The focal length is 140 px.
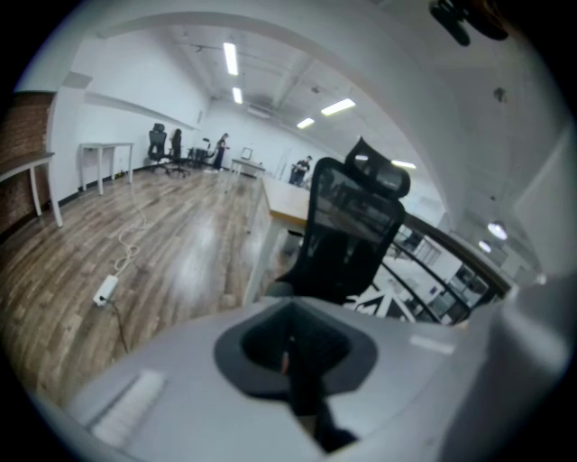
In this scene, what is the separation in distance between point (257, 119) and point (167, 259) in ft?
19.002

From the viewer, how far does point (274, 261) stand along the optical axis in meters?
1.432

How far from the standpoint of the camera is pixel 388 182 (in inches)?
19.05

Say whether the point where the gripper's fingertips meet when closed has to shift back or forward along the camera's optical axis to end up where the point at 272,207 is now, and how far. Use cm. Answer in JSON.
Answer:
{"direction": "forward", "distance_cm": 40.6}

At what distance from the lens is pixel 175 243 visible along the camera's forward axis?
105.2cm

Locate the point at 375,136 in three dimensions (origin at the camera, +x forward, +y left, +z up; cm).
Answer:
(322.3, -265.4, 292.0)

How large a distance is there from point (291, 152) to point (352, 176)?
550.4 cm

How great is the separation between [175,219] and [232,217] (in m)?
0.783

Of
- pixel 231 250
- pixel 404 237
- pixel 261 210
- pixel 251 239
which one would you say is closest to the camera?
pixel 231 250

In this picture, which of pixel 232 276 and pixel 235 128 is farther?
pixel 235 128

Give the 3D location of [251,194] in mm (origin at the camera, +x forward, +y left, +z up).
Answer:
(3331, 942, 959)

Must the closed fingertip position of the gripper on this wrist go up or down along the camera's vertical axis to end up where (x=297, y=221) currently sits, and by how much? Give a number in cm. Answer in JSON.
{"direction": "up", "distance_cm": 9.4}

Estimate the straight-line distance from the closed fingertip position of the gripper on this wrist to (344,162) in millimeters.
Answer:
483

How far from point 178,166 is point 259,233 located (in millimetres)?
3006

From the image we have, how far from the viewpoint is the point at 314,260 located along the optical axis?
0.498 meters

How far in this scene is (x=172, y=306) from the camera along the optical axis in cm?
61.8

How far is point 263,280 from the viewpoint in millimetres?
1129

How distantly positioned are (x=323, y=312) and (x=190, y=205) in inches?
89.97

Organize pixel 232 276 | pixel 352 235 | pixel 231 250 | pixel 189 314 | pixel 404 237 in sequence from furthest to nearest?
1. pixel 404 237
2. pixel 231 250
3. pixel 232 276
4. pixel 189 314
5. pixel 352 235

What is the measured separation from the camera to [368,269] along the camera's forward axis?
0.568m

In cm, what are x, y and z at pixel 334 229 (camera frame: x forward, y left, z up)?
(49.2, -17.3, 0.8)

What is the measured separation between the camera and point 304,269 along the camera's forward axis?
0.499m

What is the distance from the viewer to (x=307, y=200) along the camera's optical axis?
915 mm

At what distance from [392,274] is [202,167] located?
5.929 metres

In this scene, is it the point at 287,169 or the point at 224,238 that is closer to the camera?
the point at 224,238

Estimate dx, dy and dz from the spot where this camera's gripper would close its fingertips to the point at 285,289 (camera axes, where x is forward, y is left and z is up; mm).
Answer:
(229, 17, -97)

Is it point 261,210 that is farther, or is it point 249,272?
point 261,210
